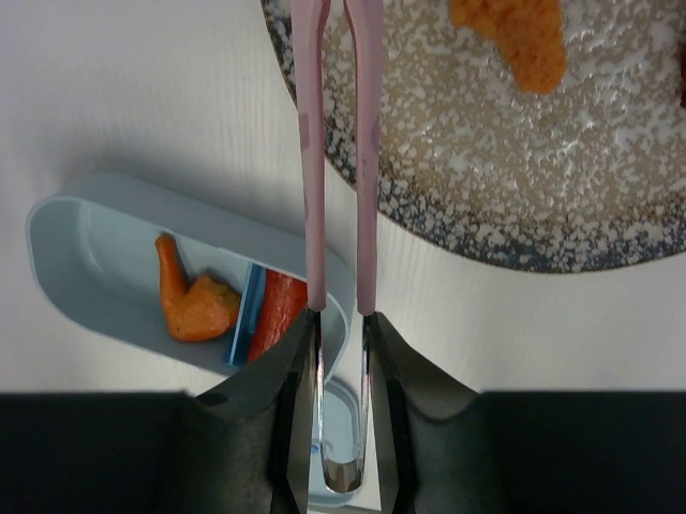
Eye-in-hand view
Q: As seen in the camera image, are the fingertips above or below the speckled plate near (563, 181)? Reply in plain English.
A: In the camera image, the fingertips are below the speckled plate near (563, 181).
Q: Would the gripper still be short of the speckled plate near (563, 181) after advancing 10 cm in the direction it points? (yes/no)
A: no
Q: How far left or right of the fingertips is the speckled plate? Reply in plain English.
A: 10.8 cm to the right.
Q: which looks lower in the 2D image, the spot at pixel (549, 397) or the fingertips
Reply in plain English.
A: The spot at pixel (549, 397) is lower in the 2D image.
